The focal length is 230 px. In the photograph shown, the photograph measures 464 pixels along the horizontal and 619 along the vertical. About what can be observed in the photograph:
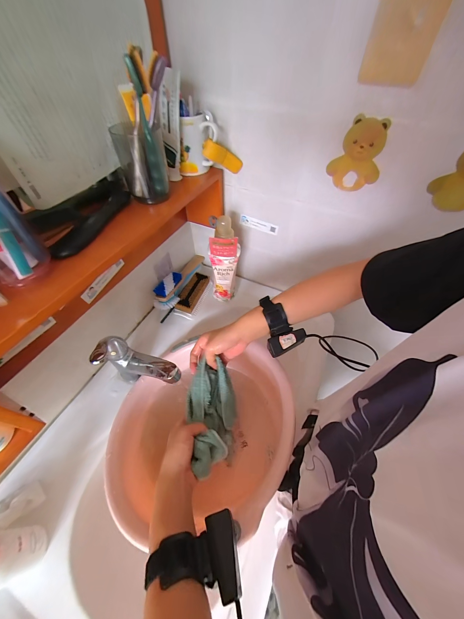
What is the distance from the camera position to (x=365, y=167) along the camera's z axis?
0.395 m

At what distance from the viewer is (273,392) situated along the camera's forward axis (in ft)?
1.778

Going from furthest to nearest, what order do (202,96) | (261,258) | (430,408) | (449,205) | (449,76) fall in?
(261,258), (202,96), (449,205), (449,76), (430,408)

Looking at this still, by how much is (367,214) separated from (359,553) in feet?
1.629

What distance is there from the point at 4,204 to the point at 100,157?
17.2cm

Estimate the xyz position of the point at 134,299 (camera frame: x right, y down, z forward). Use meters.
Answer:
(-0.235, -0.024, 0.545)

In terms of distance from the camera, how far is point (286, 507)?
1.095 feet

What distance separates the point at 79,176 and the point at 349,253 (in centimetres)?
53.1

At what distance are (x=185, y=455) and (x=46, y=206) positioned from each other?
1.279ft

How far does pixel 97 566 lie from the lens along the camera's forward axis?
370mm

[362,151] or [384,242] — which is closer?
[362,151]

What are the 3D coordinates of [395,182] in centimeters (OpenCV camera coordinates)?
(28.5, -22.3, 39.5)

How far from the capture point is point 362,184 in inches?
16.43

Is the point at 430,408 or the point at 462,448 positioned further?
the point at 430,408

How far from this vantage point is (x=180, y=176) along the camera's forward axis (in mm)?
464

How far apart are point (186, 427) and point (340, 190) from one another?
0.509 m

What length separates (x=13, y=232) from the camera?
0.815ft

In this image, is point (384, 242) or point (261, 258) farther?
point (261, 258)

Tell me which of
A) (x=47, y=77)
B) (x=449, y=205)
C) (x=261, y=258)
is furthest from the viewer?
(x=261, y=258)

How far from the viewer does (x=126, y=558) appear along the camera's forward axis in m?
0.392

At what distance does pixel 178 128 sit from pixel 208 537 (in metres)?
0.598

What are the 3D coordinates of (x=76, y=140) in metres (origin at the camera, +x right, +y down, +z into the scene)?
(-0.212, -0.230, 0.307)

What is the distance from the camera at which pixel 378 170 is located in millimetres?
392
